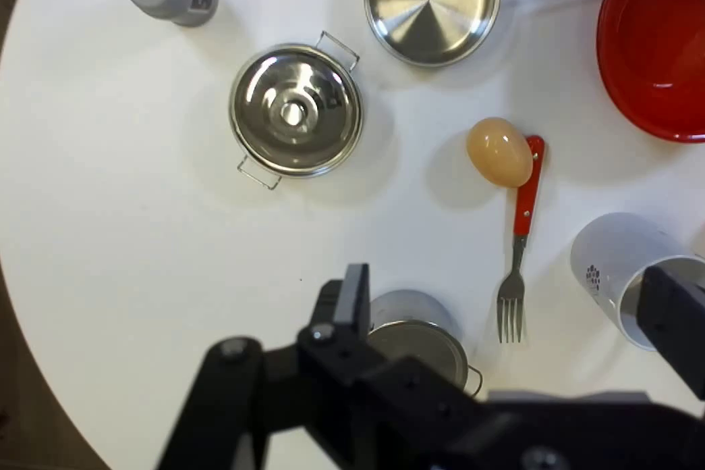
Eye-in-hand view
[request] To bring the white mug to the middle of the view, should the viewport pan right or left?
[reply] right
[request] Scanning the image right to left, which of the knobbed lid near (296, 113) or the white mug would the arm reach last?
[reply] the knobbed lid
[request] A sideways reach starts at the knobbed lid and ends at the egg near (497, 146). Which image direction is that, right or left?
[reply] right
[request] Would a line sliding down from the top of the photo reach the egg near (497, 146) before the white mug?
[reply] yes
[request] If you had to point to where the egg near (497, 146) isn't, would you point right or left of centre?
[reply] left
[request] If the gripper ignored the item closer to the image's top edge, which of the knobbed lid or the white mug would it pick?
[reply] the white mug
